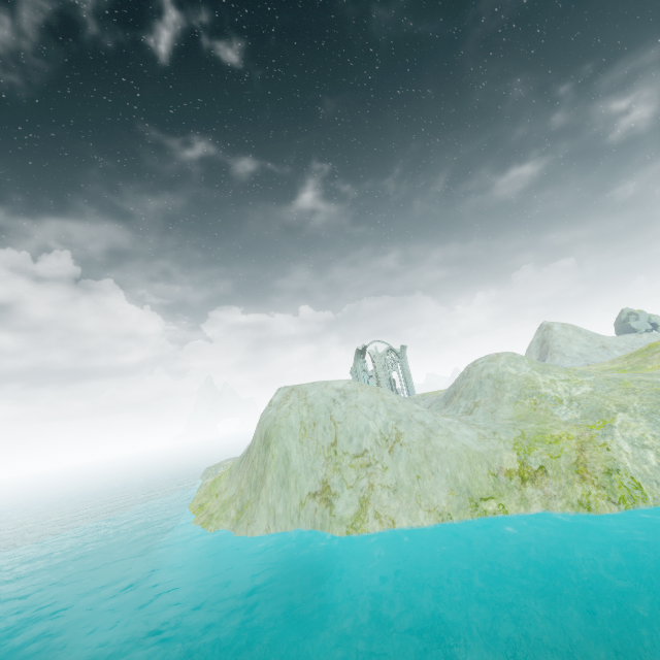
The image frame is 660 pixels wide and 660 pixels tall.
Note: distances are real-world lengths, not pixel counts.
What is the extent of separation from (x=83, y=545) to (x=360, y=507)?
34.6 meters

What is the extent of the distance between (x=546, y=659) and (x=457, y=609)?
284 cm

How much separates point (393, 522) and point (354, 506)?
2.34m

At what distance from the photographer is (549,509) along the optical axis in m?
15.1

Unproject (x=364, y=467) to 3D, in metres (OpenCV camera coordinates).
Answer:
(2.07, 8.26, 19.80)

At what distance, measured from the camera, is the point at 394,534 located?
16297 millimetres

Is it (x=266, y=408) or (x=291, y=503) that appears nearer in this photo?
(x=291, y=503)

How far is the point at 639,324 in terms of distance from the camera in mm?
61000

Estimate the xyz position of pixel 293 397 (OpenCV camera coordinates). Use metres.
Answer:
(-2.78, 5.13, 25.05)

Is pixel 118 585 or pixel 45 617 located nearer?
pixel 45 617

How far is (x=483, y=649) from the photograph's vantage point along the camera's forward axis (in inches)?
452

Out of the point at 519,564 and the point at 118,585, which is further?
the point at 118,585

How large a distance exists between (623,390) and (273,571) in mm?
22735

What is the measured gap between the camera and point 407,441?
64.6 ft

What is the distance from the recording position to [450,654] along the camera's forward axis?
38.0 feet

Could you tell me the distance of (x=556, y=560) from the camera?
43.9 feet

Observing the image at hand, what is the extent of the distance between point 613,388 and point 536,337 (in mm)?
53289

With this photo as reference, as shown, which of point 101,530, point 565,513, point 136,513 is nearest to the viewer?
point 565,513

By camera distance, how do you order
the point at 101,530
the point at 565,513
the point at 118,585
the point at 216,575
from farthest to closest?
the point at 101,530 > the point at 118,585 > the point at 216,575 > the point at 565,513

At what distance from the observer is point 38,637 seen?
18.4 meters

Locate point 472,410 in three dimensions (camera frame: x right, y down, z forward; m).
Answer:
(10.36, 5.87, 23.94)

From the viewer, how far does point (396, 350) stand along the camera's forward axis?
172 ft

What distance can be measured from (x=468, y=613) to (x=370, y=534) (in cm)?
533
